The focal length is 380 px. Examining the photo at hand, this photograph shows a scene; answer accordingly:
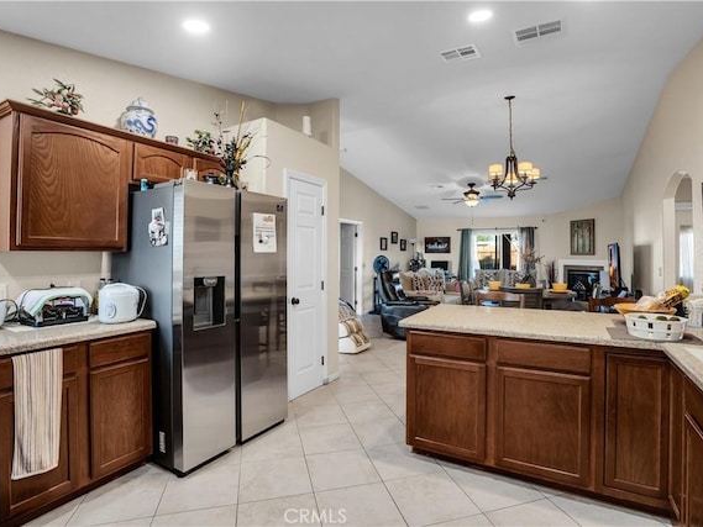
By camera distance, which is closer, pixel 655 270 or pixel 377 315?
pixel 655 270

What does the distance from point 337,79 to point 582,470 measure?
3.39m

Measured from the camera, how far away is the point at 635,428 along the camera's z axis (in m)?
1.83

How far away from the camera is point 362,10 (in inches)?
96.3

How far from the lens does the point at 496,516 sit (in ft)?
6.13

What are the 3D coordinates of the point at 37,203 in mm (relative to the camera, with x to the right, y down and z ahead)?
(-1752, -338, 2174)

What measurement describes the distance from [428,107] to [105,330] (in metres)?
3.81

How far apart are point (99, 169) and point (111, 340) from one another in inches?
42.0

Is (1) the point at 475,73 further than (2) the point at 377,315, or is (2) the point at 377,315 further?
(2) the point at 377,315

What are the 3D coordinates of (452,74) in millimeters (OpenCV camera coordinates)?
(934, -1734, 3510)

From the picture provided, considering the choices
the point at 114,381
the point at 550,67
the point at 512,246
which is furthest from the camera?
the point at 512,246

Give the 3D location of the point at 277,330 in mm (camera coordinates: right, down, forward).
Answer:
(-549, 497, 2866)

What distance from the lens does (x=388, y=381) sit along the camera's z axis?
392 cm

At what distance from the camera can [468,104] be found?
429 cm

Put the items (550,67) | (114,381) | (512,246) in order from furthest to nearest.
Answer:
(512,246) > (550,67) > (114,381)

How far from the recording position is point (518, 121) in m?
4.78

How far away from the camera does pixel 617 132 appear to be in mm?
5163

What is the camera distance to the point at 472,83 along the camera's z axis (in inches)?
147

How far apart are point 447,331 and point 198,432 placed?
1.60 m

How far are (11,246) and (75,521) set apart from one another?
1459 mm

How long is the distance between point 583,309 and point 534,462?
15.4 feet

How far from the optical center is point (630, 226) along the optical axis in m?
6.83

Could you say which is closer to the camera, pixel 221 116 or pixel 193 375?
pixel 193 375
